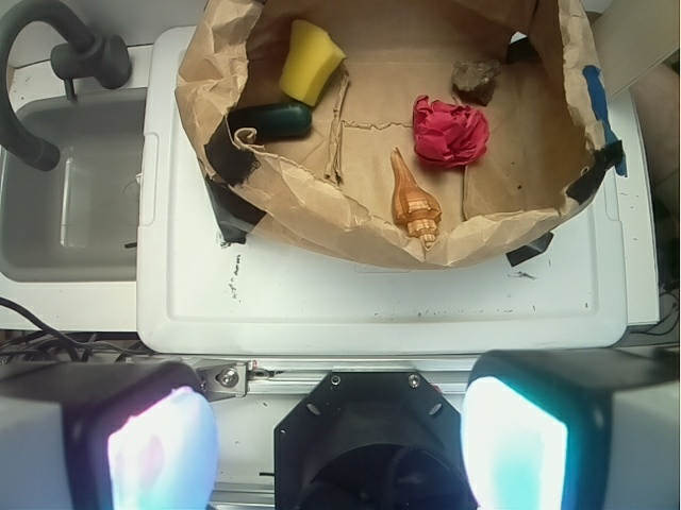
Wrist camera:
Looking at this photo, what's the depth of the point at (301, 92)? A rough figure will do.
27 centimetres

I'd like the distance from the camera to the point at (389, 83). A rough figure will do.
29 centimetres

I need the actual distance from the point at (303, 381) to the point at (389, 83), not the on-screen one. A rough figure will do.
26 centimetres

